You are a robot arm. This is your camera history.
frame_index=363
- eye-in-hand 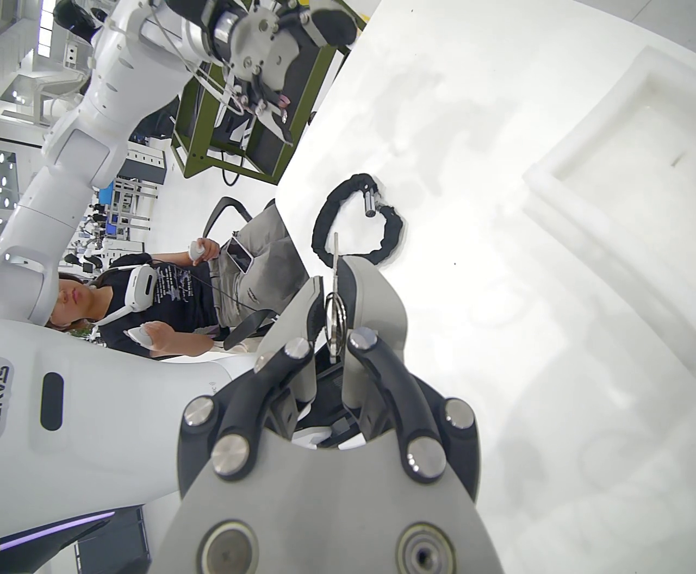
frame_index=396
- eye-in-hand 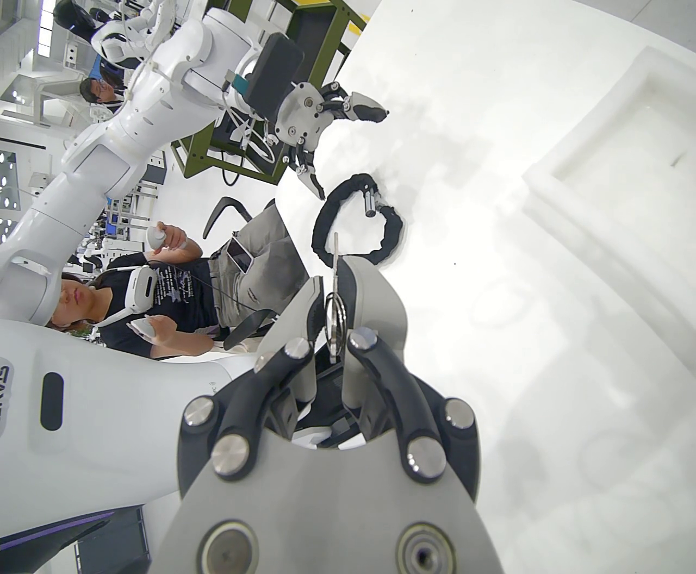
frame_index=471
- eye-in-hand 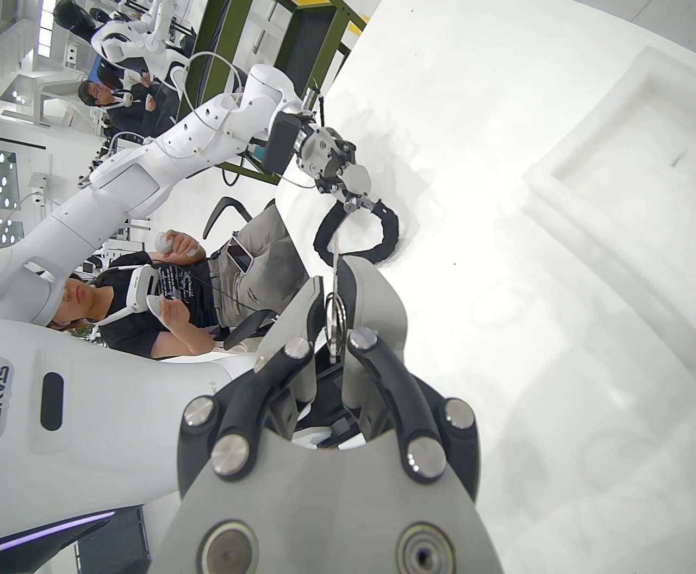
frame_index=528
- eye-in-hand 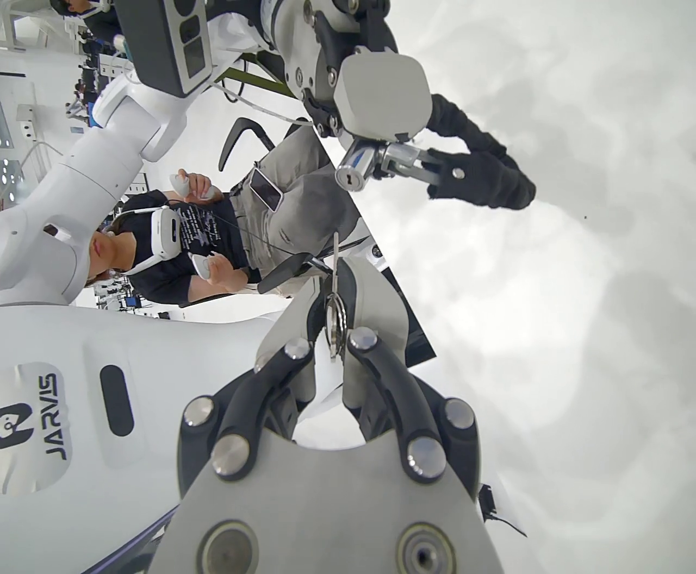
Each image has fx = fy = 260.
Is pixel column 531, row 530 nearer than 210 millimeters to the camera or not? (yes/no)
no
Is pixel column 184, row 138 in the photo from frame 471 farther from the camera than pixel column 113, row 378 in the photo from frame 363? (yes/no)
yes
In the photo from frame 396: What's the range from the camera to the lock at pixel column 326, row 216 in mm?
556
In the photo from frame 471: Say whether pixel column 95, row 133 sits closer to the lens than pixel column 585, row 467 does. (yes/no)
no
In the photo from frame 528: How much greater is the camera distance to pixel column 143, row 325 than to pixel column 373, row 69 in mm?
179
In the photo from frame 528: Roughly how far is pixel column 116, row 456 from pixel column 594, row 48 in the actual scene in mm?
621
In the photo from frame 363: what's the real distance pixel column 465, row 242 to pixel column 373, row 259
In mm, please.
150
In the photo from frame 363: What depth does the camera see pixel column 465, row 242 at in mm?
359
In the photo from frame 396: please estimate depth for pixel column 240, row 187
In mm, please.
2493
